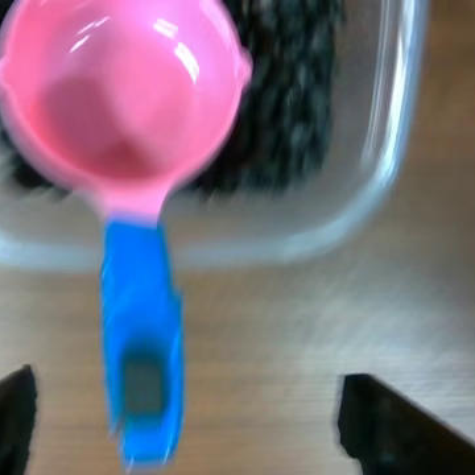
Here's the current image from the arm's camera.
1. Robot, how far are your fingertips from the scoop? Tell me briefly.
The distance from the fingertips to the scoop is 0.111m.
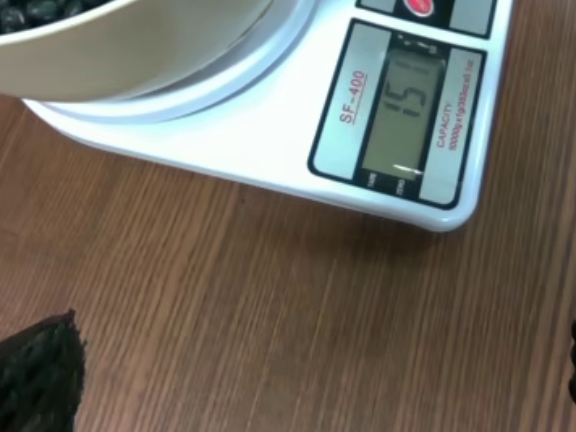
2. Robot, how far are your fingertips from the display? Tell me briefly.
The distance from the fingertips to the display is 0.112m.
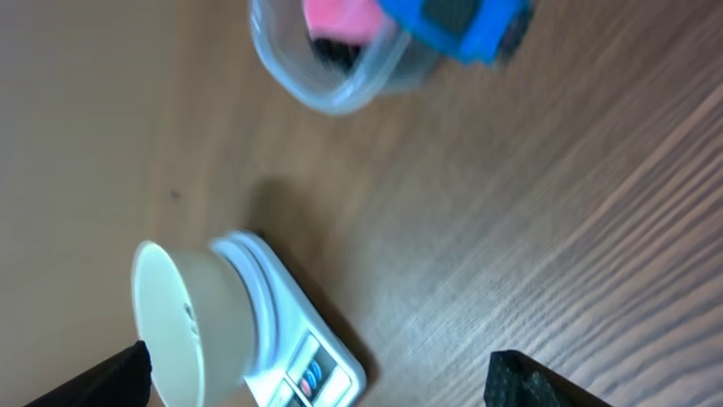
3. Robot, how far are your fingertips from the pink scoop? Tell me briefly.
The distance from the fingertips to the pink scoop is 0.183m.
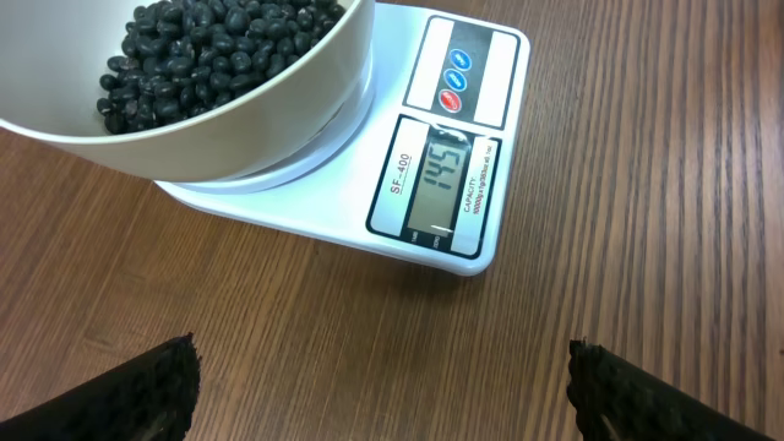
4. Robot, how far are your fingertips from the display? Tell me briefly.
The distance from the fingertips to the display is 0.122m.
